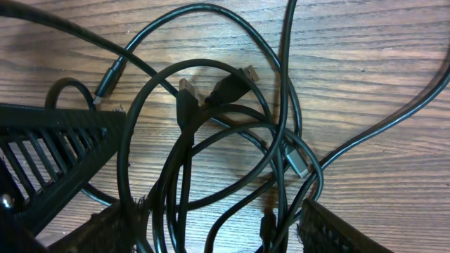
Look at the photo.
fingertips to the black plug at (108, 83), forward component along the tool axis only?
Approximately 9.8cm.

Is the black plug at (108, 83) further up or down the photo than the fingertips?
Up.

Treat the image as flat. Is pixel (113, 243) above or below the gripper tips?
Below.

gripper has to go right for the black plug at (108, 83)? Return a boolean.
False

